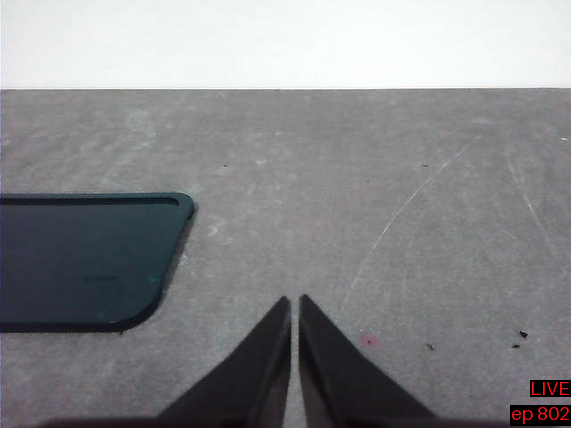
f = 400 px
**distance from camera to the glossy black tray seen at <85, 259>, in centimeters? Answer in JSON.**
{"estimate_cm": 31.4}

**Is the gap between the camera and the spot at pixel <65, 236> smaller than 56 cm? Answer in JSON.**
{"estimate": true}

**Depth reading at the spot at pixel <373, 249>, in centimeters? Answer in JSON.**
{"estimate_cm": 32.7}

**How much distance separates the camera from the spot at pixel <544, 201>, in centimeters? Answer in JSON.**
{"estimate_cm": 38.6}

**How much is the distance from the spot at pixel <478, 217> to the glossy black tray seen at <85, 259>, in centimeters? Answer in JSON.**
{"estimate_cm": 33.5}

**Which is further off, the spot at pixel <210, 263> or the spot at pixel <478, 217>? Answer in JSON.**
{"estimate": "spot at pixel <478, 217>"}

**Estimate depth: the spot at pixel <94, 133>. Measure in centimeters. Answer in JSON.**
{"estimate_cm": 53.3}

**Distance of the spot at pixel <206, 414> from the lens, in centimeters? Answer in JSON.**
{"estimate_cm": 6.7}

